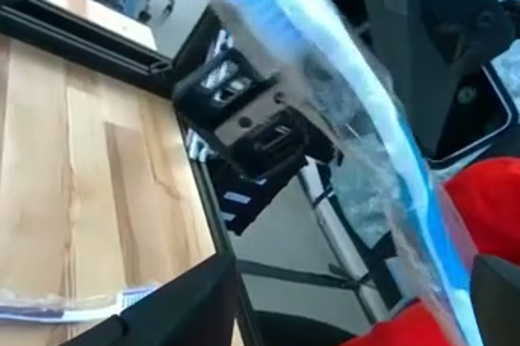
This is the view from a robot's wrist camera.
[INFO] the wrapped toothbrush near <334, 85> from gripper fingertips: 4.5 centimetres
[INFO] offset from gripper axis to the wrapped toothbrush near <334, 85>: left by 0.4 centimetres and up by 4.0 centimetres
